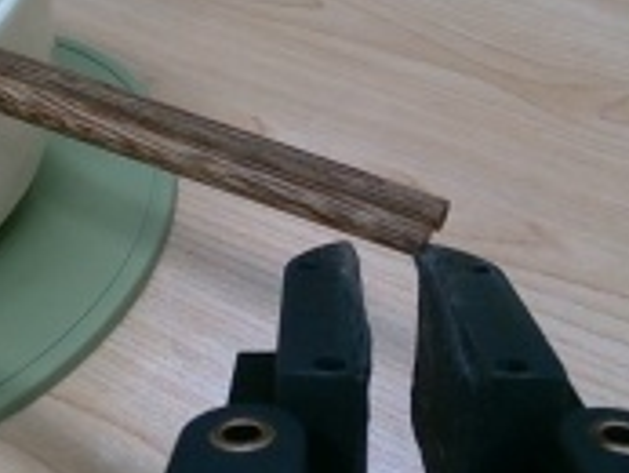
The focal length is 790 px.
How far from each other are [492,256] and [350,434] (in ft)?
0.422

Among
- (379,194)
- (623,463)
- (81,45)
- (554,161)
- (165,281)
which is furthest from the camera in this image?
(81,45)

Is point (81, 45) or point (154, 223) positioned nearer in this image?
point (154, 223)

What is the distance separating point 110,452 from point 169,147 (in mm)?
90

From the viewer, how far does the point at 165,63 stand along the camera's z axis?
25.3cm

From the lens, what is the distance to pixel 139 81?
0.812ft

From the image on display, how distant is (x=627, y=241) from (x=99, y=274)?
13.1 cm

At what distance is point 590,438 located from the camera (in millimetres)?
70

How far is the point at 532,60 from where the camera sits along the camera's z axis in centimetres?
24.9

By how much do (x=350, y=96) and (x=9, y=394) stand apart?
5.06 inches

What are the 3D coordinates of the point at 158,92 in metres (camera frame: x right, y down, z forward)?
(-0.047, -0.043, 0.244)

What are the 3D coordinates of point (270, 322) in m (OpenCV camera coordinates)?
(-0.010, 0.020, 0.186)

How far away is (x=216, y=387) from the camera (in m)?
0.175

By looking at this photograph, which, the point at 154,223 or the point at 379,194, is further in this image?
the point at 154,223

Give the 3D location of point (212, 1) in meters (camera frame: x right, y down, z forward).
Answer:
(-0.035, -0.080, 0.276)

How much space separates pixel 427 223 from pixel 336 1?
0.659 ft

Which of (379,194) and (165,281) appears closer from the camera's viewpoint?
(379,194)

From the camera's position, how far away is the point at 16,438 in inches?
6.62

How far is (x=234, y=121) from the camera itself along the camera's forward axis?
0.233m

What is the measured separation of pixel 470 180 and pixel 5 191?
11.7cm

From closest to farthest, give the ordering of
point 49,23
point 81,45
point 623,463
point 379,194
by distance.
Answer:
point 623,463 < point 379,194 < point 49,23 < point 81,45

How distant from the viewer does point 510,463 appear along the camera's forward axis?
7.6 cm

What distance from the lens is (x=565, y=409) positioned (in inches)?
2.95
